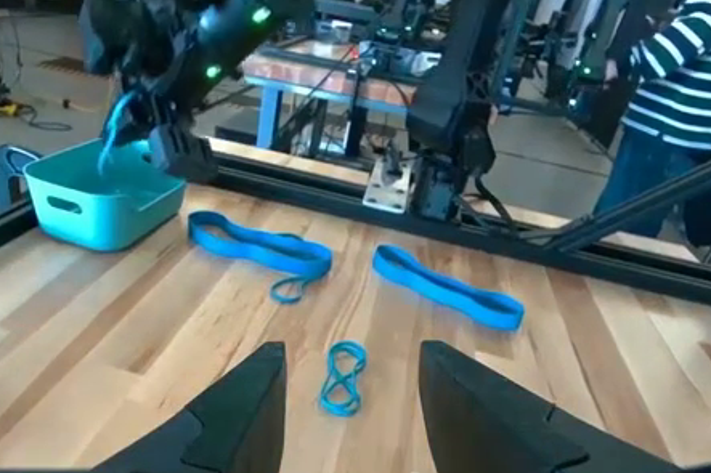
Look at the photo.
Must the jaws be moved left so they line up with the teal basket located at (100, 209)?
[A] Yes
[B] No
A
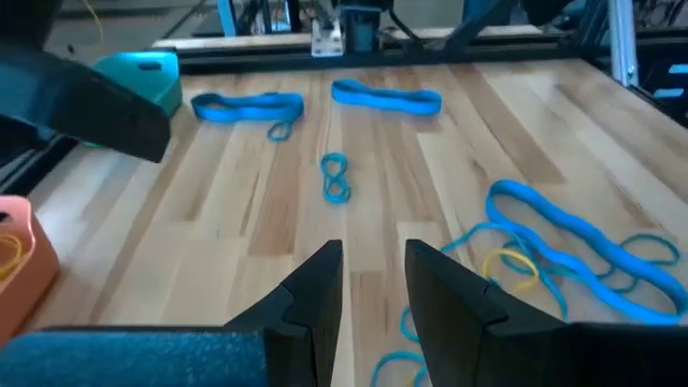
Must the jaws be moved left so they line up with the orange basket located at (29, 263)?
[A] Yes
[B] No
A
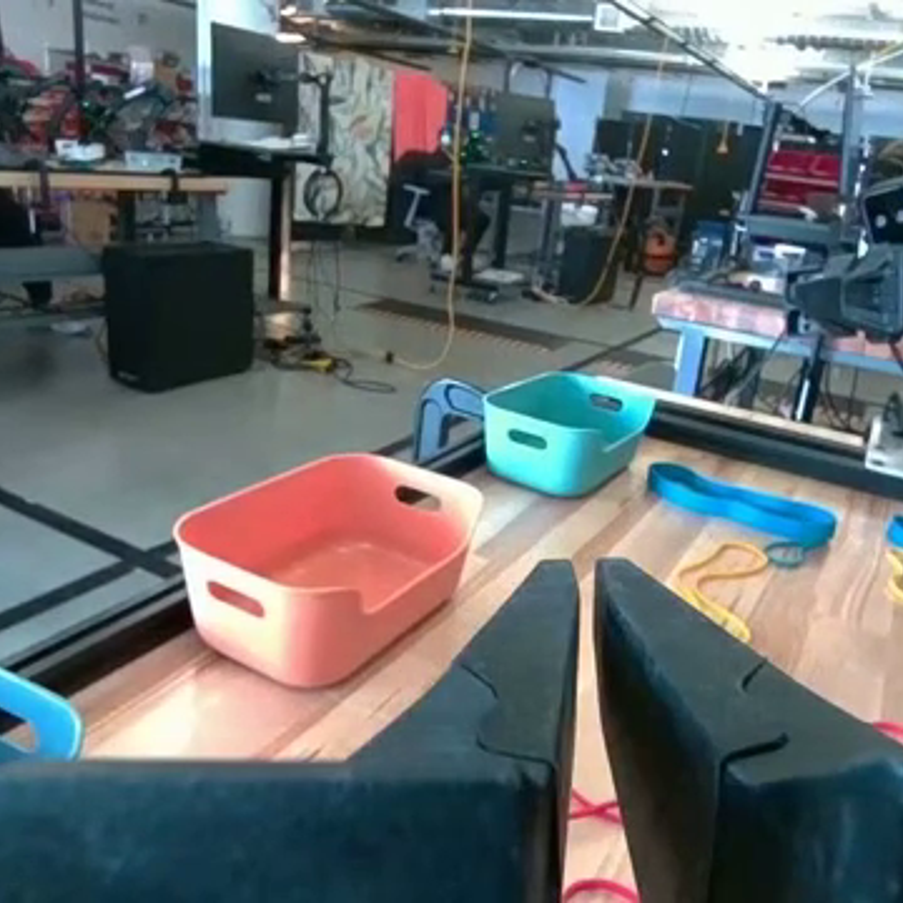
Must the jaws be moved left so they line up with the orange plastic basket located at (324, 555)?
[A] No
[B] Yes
B
